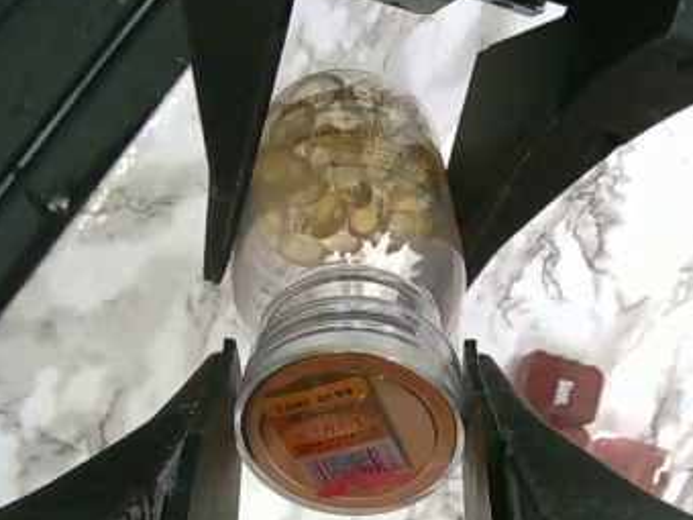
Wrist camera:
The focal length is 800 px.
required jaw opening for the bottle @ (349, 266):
2.0 inches
